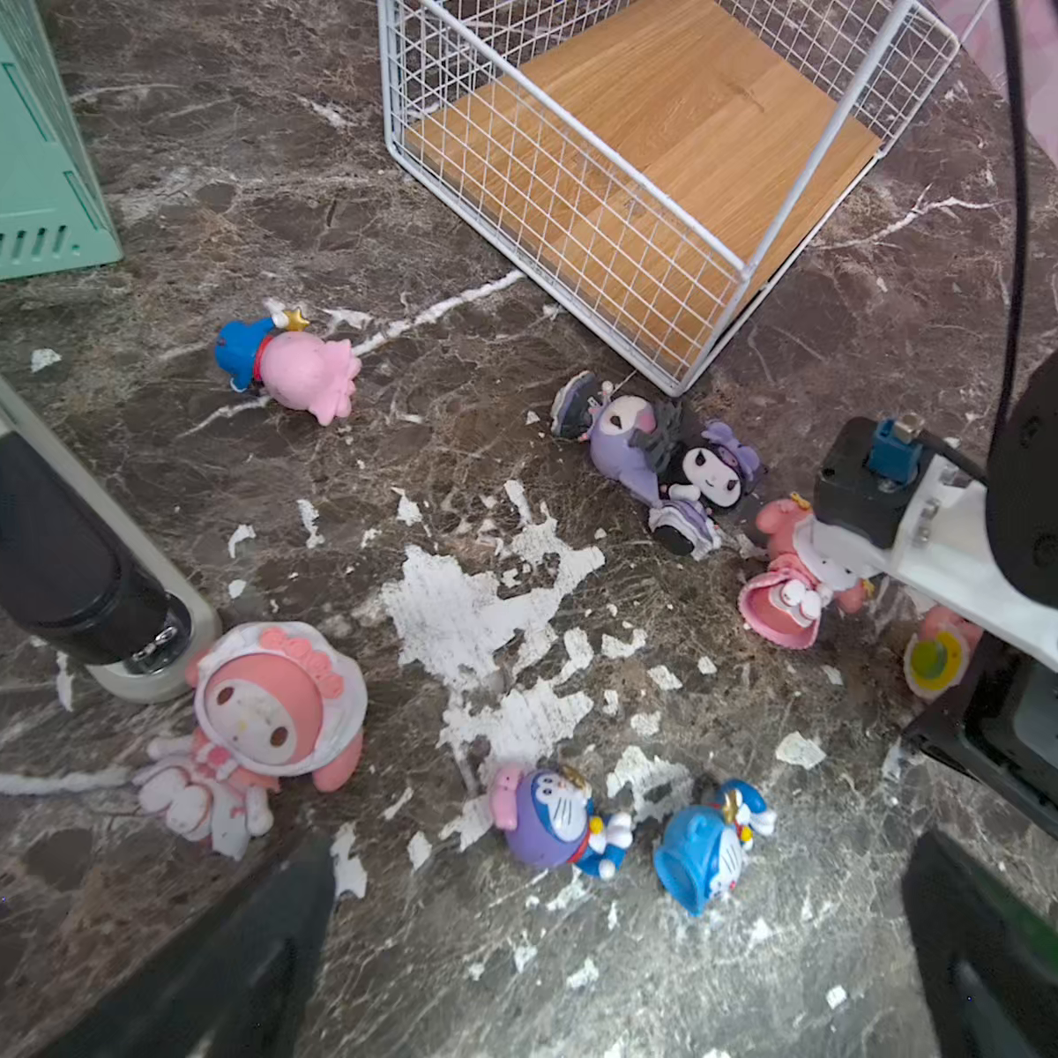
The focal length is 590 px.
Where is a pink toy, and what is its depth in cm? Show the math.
Pixel: (280, 692)
Endpoints: (194, 704), (346, 782)
Size in pixels = √((346 − 194)² + (782 − 704)²) = 171 px
Physical size ≈ 4.9 cm
Depth = focal length × physical size / size in pixels = 590 × 4.9 / 171 = 16.9 cm
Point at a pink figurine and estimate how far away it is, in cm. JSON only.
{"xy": [304, 368], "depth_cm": 23.2}
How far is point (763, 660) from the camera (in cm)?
27.0
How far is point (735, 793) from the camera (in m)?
0.218
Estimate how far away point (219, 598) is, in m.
0.217
